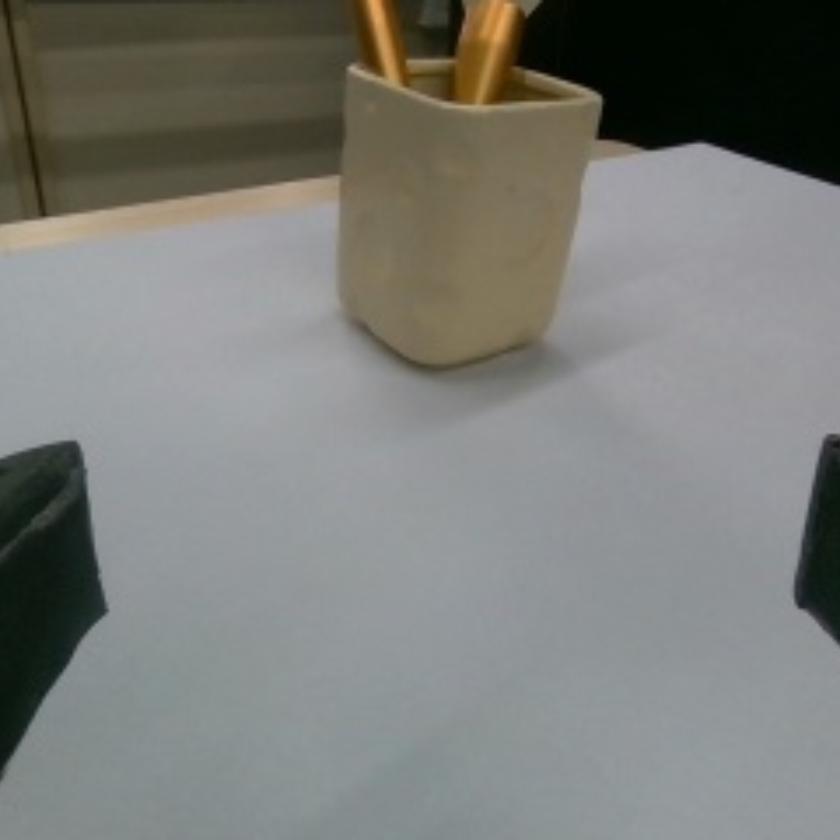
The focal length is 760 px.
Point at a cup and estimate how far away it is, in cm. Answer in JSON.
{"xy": [460, 173], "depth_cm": 27.0}
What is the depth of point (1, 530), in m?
0.074
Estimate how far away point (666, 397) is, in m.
0.322
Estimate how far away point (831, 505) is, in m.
0.088
